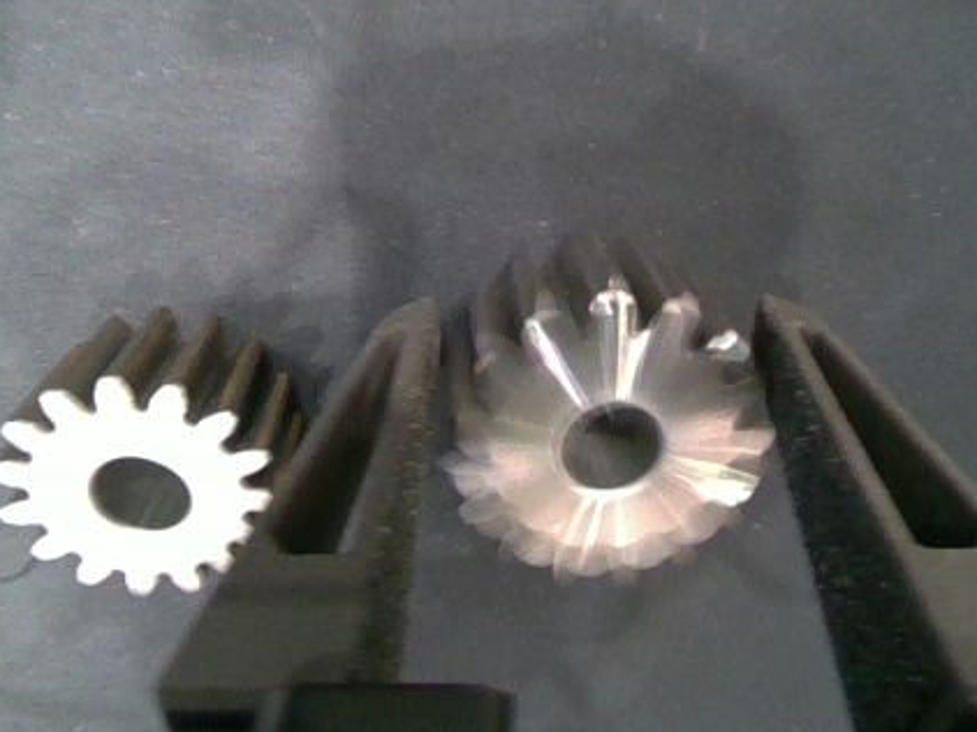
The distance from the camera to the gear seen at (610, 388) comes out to 0.106 m.
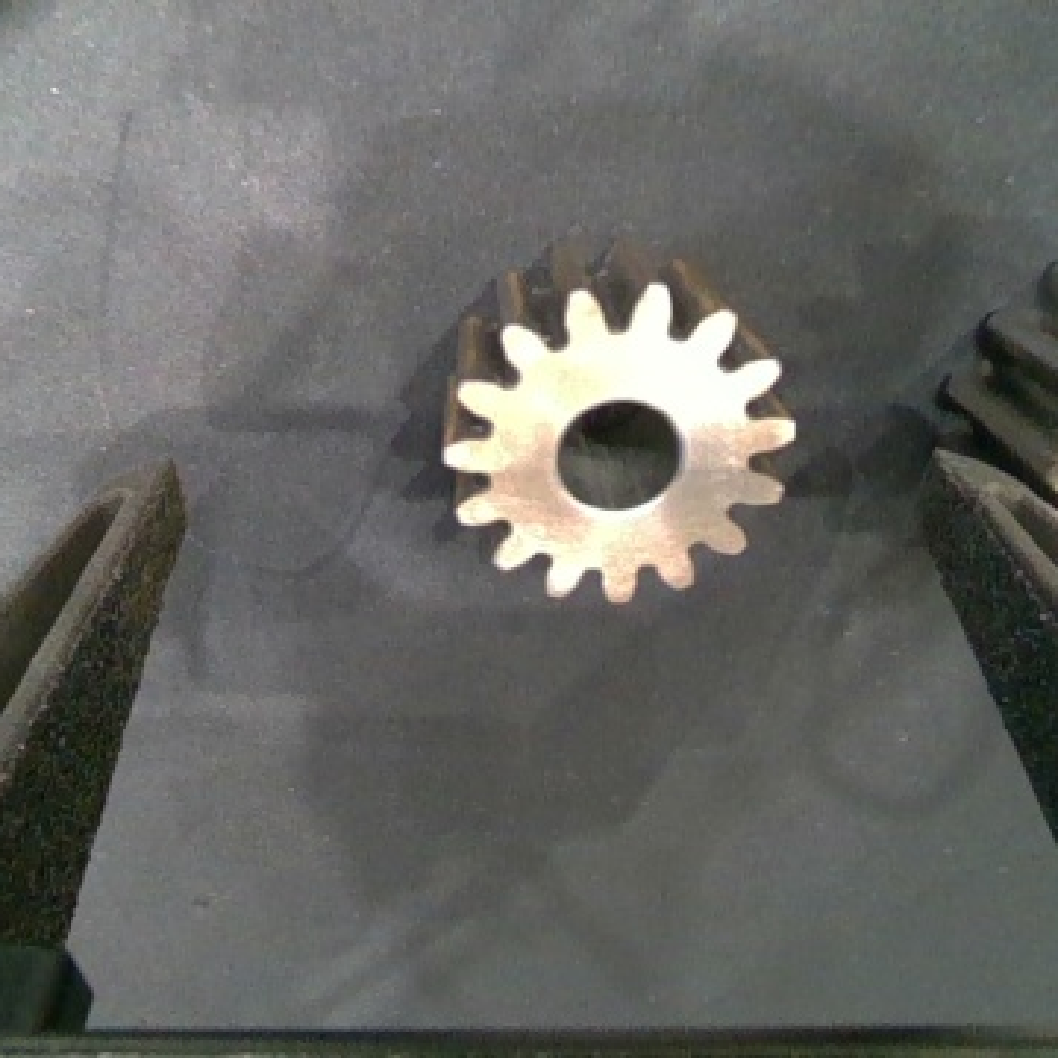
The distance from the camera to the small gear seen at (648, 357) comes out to 0.106 m.
